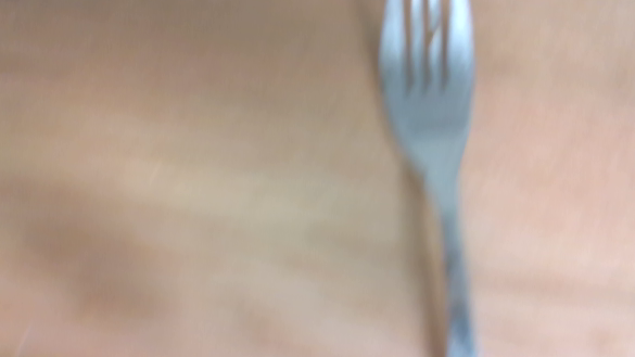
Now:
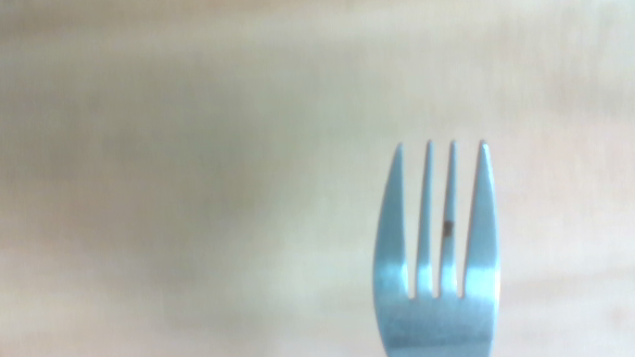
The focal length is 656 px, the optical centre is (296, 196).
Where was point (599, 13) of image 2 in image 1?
out of view
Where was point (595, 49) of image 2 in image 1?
out of view
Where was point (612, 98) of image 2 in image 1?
out of view
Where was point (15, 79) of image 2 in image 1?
out of view
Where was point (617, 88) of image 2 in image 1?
out of view
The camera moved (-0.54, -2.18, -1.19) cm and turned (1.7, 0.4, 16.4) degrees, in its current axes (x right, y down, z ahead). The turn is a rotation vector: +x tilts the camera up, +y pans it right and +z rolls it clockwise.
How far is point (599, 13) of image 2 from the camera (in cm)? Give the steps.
In image 1: out of view, so can't triangulate
Depth: about 24.8 cm
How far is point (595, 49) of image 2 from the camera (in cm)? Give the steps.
In image 1: out of view, so can't triangulate
Depth: about 24.9 cm
